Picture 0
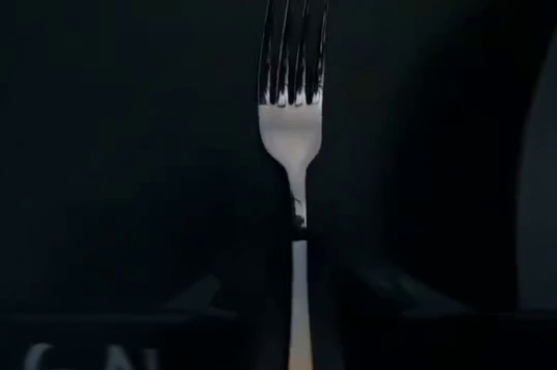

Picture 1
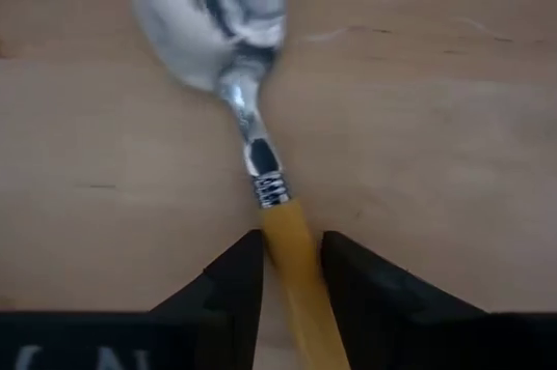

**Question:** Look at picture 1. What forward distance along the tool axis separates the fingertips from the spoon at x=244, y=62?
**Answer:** 0.8 centimetres

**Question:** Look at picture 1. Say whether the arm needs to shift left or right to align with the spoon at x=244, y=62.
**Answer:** Left

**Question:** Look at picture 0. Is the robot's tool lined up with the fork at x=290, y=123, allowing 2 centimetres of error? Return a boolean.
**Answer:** False

